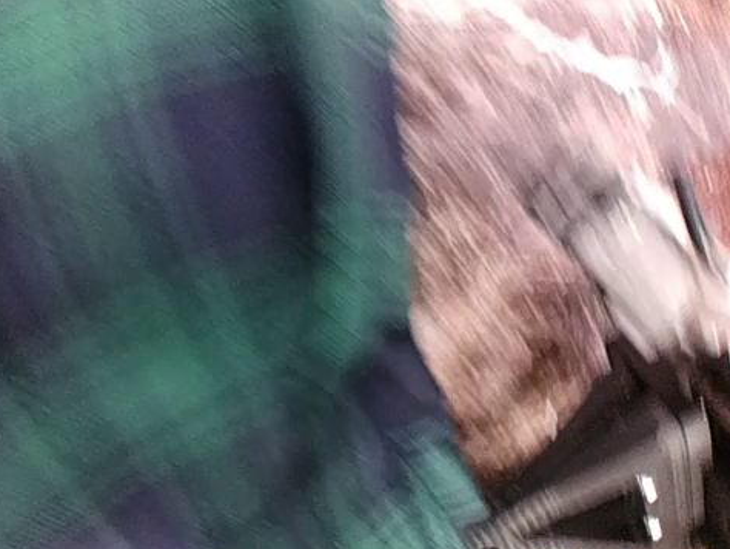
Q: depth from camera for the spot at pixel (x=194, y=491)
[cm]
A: Depth: 11.6 centimeters.
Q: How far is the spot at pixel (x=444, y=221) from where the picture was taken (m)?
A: Roughly 0.186 meters from the viewpoint.
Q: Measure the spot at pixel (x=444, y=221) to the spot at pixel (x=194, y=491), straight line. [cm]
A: That's roughly 12.2 centimeters.
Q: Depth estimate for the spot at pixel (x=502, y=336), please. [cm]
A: Its depth is about 19.7 centimeters.
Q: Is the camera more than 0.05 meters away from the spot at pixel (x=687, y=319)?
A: Yes
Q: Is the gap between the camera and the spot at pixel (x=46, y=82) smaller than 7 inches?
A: Yes
